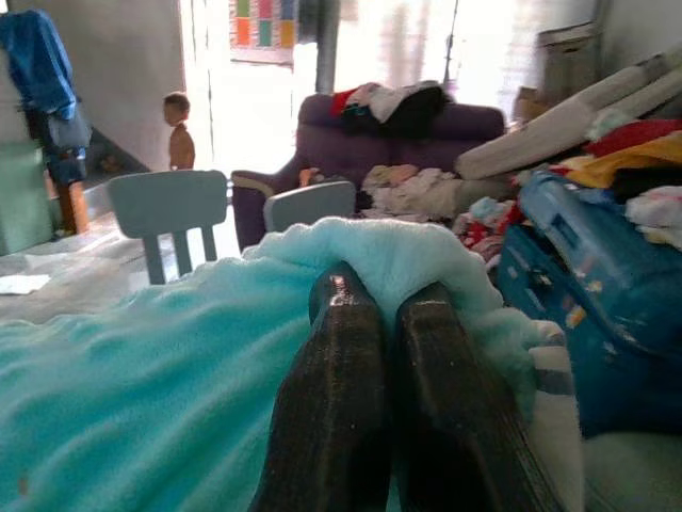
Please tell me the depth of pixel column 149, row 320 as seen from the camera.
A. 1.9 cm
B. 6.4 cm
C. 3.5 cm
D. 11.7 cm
D
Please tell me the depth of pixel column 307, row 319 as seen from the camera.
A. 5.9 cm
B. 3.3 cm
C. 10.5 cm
C
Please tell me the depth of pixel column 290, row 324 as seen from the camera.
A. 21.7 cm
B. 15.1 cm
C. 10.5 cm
C
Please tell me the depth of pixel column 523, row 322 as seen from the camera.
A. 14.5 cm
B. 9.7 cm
B
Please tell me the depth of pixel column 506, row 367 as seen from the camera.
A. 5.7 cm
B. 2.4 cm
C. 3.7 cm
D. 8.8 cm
D
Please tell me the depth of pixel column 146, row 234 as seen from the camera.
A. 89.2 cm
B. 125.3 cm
B
